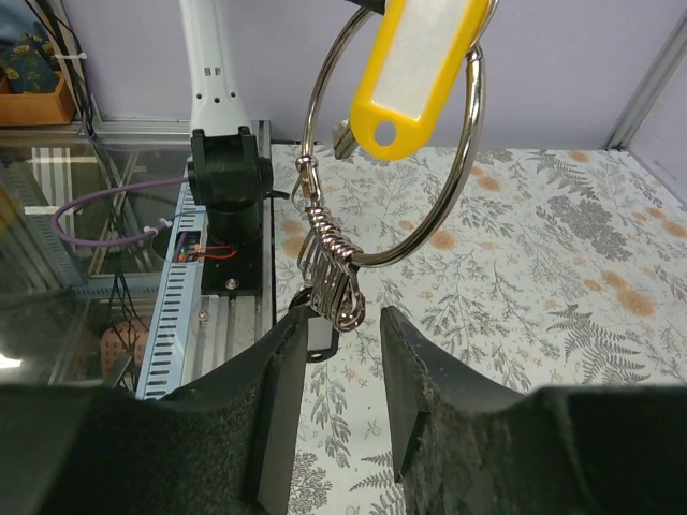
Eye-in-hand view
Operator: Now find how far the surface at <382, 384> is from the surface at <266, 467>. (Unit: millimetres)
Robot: Straight line: 373mm.
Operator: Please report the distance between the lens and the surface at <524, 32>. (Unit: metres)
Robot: It's about 0.706m away.
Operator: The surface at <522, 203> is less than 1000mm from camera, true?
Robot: yes
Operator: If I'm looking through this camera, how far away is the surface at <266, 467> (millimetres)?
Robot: Approximately 73mm.
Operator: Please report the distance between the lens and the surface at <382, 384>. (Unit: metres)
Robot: I'd say 0.431m.
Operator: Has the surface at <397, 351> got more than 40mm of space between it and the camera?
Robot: yes
